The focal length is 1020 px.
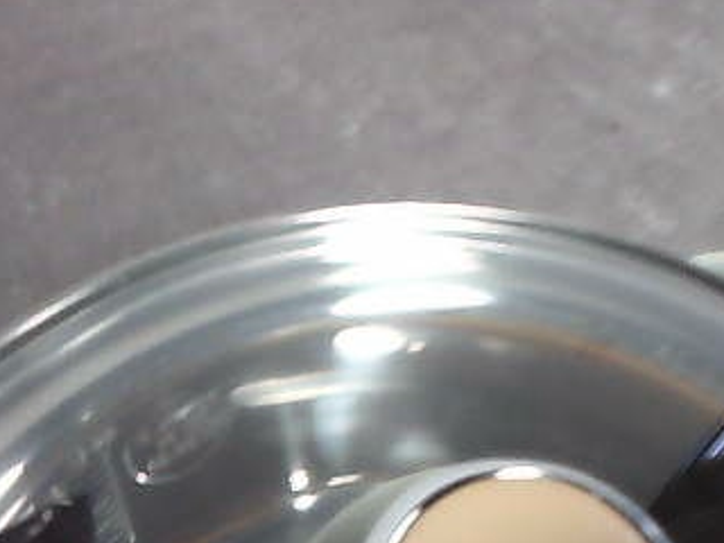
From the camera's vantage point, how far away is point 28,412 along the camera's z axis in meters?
0.211

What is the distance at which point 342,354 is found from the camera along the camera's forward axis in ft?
0.771

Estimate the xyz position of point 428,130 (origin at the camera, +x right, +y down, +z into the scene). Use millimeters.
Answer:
(30, -63, 460)

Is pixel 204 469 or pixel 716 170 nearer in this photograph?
pixel 204 469

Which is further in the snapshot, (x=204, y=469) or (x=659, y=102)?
(x=659, y=102)

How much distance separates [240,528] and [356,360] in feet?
0.160

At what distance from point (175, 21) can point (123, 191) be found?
0.113 meters

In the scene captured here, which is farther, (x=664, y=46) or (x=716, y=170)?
(x=664, y=46)

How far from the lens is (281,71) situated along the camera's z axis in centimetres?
48.1

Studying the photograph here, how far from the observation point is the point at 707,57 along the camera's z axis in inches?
19.79

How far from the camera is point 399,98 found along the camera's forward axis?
473 millimetres

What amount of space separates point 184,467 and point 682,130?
323 millimetres

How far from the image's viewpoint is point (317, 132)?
1.496 feet

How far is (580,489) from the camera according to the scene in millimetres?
143

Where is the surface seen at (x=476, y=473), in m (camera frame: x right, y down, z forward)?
(0.016, 0.029, 0.144)

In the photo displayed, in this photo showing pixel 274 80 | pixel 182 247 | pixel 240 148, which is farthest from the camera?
pixel 274 80

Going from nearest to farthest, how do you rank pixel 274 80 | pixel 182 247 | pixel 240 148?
pixel 182 247 → pixel 240 148 → pixel 274 80

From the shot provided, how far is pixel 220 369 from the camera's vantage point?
0.745 feet

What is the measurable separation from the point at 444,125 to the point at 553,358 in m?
0.241

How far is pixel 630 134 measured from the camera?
46.5 centimetres

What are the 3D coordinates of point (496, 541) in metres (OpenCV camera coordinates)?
(0.018, 0.037, 0.138)

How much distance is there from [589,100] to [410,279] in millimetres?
273

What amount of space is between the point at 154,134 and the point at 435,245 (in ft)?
0.800
